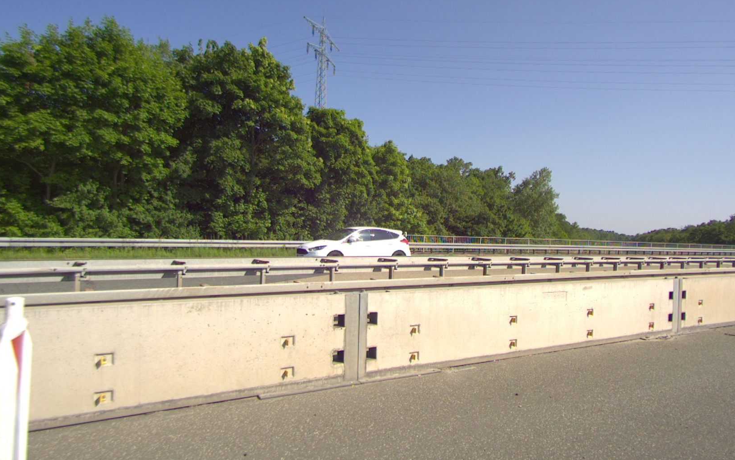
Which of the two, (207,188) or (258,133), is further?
(258,133)

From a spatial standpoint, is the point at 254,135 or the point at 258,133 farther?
the point at 254,135

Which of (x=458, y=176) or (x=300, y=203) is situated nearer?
(x=300, y=203)

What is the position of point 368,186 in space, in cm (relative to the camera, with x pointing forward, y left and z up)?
(2836, -5, 270)

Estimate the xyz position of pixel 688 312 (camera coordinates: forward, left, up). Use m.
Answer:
(7.63, -5.42, -1.34)

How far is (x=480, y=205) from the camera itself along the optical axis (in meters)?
51.0

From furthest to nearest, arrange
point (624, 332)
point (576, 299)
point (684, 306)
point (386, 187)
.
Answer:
1. point (386, 187)
2. point (684, 306)
3. point (624, 332)
4. point (576, 299)

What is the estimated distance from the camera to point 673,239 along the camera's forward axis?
1759 inches

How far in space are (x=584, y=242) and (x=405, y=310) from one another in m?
33.9

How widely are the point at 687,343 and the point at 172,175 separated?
804 inches

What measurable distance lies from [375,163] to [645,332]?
77.1ft

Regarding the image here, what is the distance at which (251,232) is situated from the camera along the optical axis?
2307 cm

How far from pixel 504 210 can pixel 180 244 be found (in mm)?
38899

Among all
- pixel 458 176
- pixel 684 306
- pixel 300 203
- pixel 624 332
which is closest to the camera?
pixel 624 332

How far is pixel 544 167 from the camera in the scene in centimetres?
6898

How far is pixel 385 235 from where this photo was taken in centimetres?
1638

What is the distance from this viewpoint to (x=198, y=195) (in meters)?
22.7

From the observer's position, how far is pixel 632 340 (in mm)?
6474

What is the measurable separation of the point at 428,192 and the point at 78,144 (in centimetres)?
4013

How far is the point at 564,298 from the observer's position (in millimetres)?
6018

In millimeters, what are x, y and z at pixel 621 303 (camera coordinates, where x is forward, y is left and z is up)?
(6692, -3775, -1052)

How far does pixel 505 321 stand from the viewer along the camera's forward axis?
18.0 ft

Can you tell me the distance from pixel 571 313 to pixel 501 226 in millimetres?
46264
